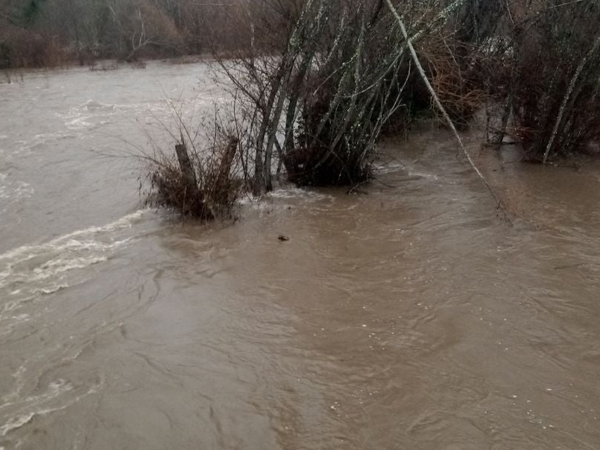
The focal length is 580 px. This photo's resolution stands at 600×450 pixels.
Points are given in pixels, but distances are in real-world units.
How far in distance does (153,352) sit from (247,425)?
1135mm

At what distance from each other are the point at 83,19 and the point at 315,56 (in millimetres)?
27175

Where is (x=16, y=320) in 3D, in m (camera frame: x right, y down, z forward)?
(-2.40, 0.80, 5.05)

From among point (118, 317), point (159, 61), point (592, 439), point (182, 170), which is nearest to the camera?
point (592, 439)

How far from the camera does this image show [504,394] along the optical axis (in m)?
3.92

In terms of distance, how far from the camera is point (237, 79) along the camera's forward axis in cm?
778

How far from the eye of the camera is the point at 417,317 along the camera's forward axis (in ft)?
16.2

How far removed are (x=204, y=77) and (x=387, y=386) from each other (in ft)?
55.0

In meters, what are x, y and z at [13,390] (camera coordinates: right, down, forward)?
(-1.98, 1.13, 4.16)

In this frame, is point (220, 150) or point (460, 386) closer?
point (460, 386)

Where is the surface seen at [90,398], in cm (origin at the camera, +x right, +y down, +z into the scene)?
(-141, 116, 405)

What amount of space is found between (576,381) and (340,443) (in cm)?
169

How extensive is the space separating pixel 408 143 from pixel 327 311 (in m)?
6.68

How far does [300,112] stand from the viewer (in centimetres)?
837

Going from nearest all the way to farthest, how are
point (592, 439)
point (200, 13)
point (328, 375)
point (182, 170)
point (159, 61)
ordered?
point (592, 439) → point (328, 375) → point (182, 170) → point (200, 13) → point (159, 61)

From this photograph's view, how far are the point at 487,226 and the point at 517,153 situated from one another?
3.59 meters

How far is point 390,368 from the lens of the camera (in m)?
4.26

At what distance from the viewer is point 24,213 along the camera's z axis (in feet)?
25.1

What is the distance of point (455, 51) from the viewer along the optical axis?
31.4 ft

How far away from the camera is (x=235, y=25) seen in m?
7.89

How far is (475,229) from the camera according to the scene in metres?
6.78

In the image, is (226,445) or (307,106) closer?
(226,445)

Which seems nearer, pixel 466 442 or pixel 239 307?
pixel 466 442
